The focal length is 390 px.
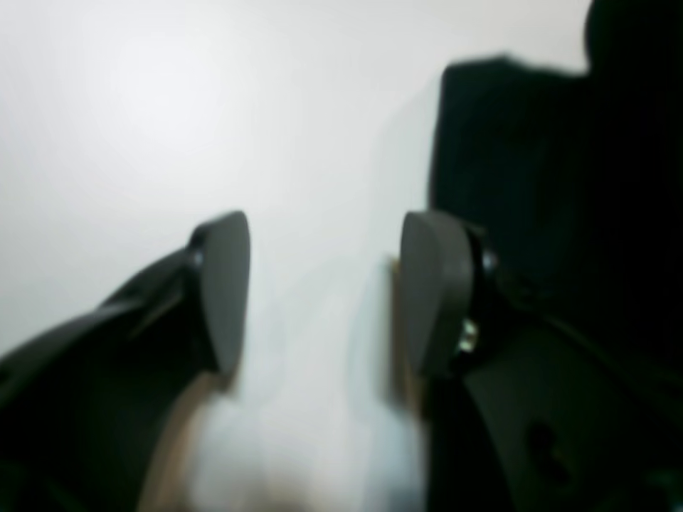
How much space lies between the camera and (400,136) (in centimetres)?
13.4

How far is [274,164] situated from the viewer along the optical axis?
0.121m

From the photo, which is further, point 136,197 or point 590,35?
point 590,35

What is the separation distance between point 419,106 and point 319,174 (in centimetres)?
4.5

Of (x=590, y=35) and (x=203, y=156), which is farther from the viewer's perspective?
(x=590, y=35)

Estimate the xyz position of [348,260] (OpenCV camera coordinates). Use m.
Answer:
(0.002, 0.002, 0.127)

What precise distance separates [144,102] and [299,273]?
0.224ft

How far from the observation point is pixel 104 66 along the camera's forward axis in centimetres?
11.0

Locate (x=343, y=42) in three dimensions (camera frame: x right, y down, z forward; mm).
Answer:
(1, -72, 130)

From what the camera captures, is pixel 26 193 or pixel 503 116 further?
pixel 503 116

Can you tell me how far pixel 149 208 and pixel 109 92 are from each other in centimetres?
3.5

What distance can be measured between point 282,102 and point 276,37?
22 millimetres

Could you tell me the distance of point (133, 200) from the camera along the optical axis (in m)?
0.110

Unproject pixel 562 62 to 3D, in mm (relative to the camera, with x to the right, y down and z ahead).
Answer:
(89, -78, 158)

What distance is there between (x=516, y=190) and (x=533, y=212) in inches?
0.43

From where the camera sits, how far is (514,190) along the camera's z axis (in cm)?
14.7

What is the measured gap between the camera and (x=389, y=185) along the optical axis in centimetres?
13.2

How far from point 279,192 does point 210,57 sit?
4.7 centimetres

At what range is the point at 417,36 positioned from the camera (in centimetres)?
13.9

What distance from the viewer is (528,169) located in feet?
0.491

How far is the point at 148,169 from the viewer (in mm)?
111
